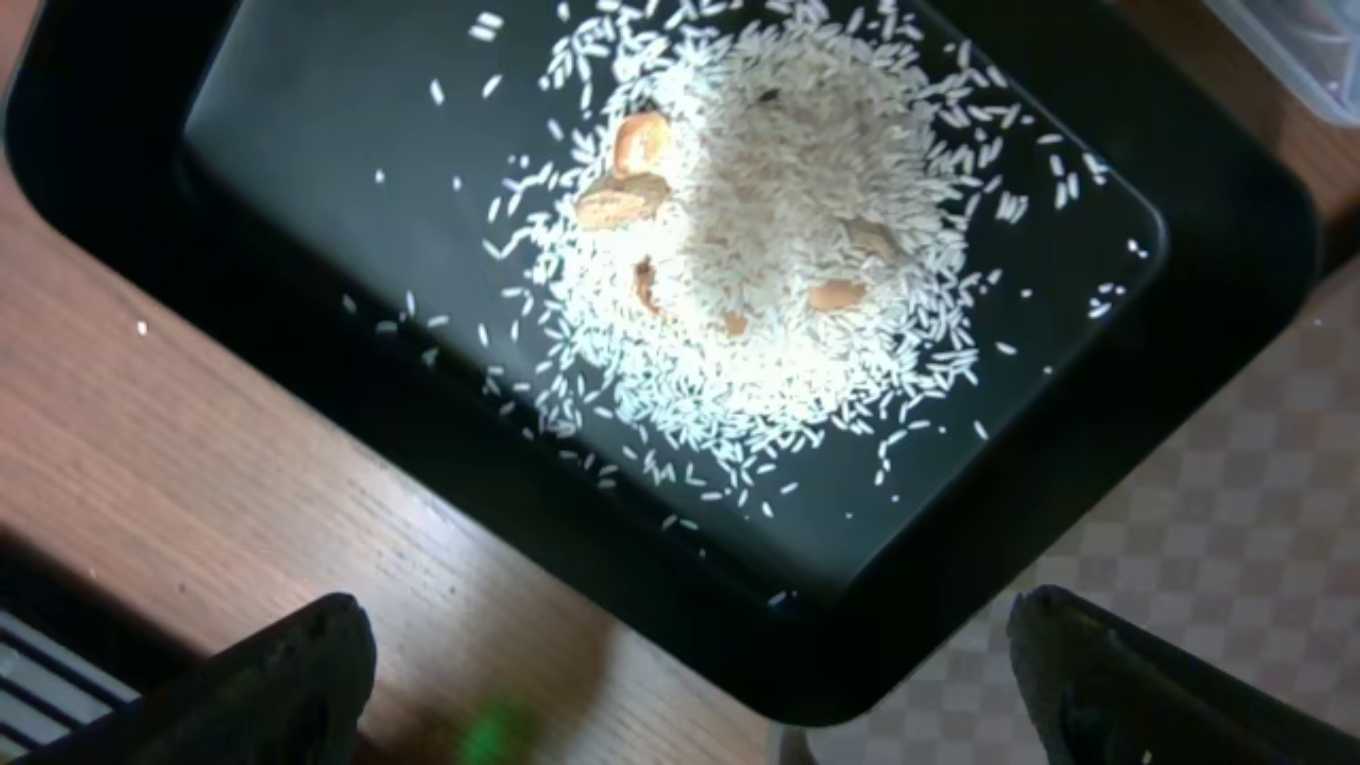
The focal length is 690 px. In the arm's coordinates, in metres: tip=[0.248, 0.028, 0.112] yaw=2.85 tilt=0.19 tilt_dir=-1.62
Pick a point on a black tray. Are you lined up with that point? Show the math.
Black tray: pixel (139, 190)
Going straight down, the gripper lands at: (701, 388)
Gap right in the image ≈ -0.159 m
Gap up in the image ≈ 0.058 m
Image right, in the arm's axes = (cos(yaw), sin(yaw)) = (cos(2.85), sin(2.85)) = (-0.958, 0.287)
Image up, in the arm's axes = (-sin(yaw), cos(yaw)) = (-0.287, -0.958)
Move = gap right · image right + gap up · image up = -0.159 · (-0.958, 0.287) + 0.058 · (-0.287, -0.958) = (0.136, -0.101) m
New position = tip + move = (0.248, 0.028) + (0.136, -0.101) = (0.384, -0.073) m
Distance to move = √(0.136² + (-0.101)²) = 0.169 m
Lined up (within 0.02 m)? 0.169 ≥ 0.02, so no
